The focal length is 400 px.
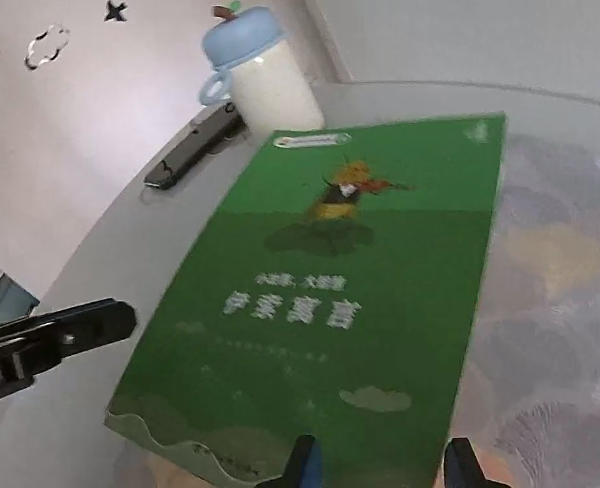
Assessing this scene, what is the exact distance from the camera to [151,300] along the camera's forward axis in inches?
11.29

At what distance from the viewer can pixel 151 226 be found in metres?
0.38

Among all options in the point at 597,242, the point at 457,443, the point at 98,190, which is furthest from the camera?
the point at 98,190

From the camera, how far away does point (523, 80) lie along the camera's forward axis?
0.29 meters

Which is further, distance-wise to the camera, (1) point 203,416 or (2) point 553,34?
(2) point 553,34

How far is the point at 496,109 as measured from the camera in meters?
0.27

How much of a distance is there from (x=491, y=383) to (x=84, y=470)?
245mm

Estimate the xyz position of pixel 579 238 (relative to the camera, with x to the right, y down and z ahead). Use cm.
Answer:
(13.1, -1.0, 16.1)

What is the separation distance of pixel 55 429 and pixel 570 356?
0.34m

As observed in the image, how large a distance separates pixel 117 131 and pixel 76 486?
1.29 metres

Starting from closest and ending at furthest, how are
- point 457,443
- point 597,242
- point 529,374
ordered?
point 457,443 → point 529,374 → point 597,242

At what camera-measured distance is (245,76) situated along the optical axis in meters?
0.31

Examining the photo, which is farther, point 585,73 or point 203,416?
point 585,73

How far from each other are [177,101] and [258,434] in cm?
146.3

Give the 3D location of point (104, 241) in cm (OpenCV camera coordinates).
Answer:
(-22.0, -1.4, 41.9)

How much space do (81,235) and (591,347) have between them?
4.667ft

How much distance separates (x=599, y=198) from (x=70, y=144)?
1.38 metres

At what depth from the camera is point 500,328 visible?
148 mm

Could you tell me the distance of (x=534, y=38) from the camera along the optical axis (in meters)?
0.26

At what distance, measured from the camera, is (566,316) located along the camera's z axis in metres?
0.14

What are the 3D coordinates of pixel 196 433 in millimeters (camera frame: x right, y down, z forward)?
(-43, 70, 140)

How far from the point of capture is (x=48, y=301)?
16.39 inches

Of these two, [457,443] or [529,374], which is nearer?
[457,443]
